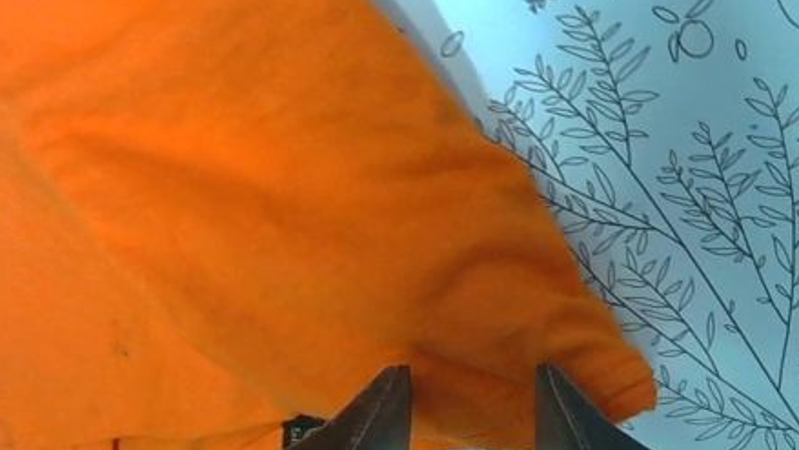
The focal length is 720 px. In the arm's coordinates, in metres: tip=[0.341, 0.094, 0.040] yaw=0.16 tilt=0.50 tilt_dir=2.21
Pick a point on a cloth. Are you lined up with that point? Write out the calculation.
Cloth: at (195, 199)
Going straight down, the gripper lands at: (486, 350)
Gap right in the image ≈ -0.067 m
Gap up in the image ≈ 0.030 m
Image right, in the arm's axes = (cos(yaw), sin(yaw)) = (cos(0.16), sin(0.16)) = (0.987, 0.159)
Image up, in the arm's axes = (-sin(yaw), cos(yaw)) = (-0.159, 0.987)
Move = gap right × image right + gap up × image up = -0.067 × (0.987, 0.159) + 0.030 × (-0.159, 0.987) = (-0.071, 0.019) m
New position = tip + move = (0.341, 0.094) + (-0.071, 0.019) = (0.270, 0.113) m
Length of the move = √((-0.071)² + 0.019²) = 0.073 m
Lined up (within 0.02 m)? 0.073 ≥ 0.02, so no
